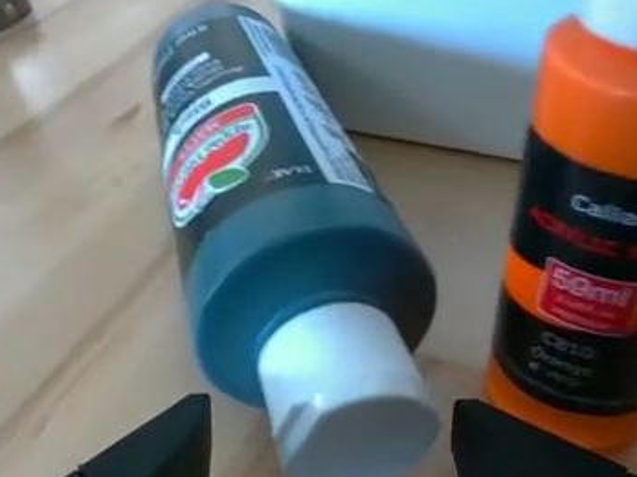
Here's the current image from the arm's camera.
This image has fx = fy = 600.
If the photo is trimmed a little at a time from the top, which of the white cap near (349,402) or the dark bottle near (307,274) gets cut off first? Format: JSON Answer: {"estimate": "the dark bottle"}
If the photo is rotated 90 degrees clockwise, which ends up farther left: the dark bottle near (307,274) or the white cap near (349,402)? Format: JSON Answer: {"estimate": "the white cap"}
